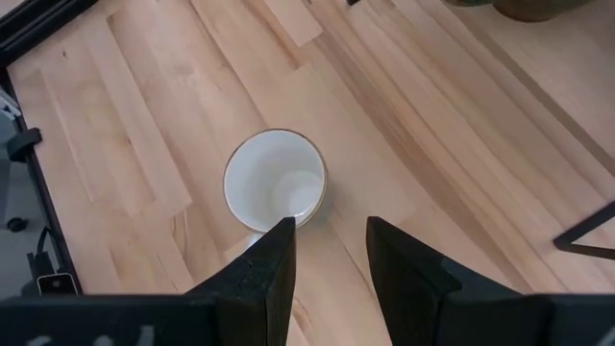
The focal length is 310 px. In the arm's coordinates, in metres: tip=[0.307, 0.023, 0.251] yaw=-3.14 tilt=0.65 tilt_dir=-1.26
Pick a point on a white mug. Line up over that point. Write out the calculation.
White mug: at (276, 168)
Spot straight below the gripper: (366, 247)
Error right in the image ≈ -0.088 m
Error up in the image ≈ 0.079 m
Image right, in the arm's axes = (cos(yaw), sin(yaw)) = (cos(-3.14), sin(-3.14)) = (-1.000, -0.002)
Image up, in the arm's axes = (-sin(yaw), cos(yaw)) = (0.002, -1.000)
Move = error right × image right + error up × image up = -0.088 × (-1.000, -0.002) + 0.079 × (0.002, -1.000) = (0.088, -0.079) m
Goal = tip + move = (0.307, 0.023) + (0.088, -0.079) = (0.395, -0.056) m
Distance to move = √(0.088² + (-0.079)²) = 0.118 m
Already lined up (within 0.02 m)? 0.118 ≥ 0.02, so no
